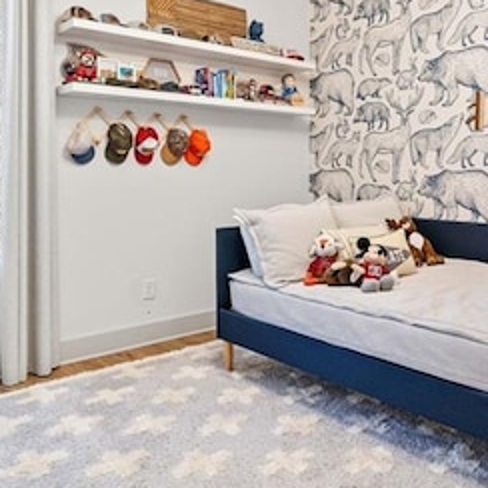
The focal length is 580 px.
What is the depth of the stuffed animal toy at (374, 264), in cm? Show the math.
Edge pixels: (367, 238), (367, 292)
Real span ≈ 24.6 cm
Apparent span = 292 - 238 = 54 px
Distance from the camera = focal length * real span / apparent span = 580 * 24.6 / 54 = 264.2 cm
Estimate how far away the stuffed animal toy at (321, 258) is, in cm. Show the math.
Edge pixels: (328, 232), (311, 285)
Real span ≈ 26.5 cm
Apparent span = sqrt((328 - 311)^2 + (285 - 232)^2) = 56 px
Distance from the camera = focal length * real span / apparent span = 580 * 26.5 / 56 = 274.5 cm
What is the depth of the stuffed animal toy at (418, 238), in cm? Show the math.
Edge pixels: (396, 218), (433, 266)
Real span ≈ 33.2 cm
Apparent span = sqrt((433 - 396)^2 + (266 - 218)^2) = 61 px
Distance from the camera = focal length * real span / apparent span = 580 * 33.2 / 61 = 315.7 cm
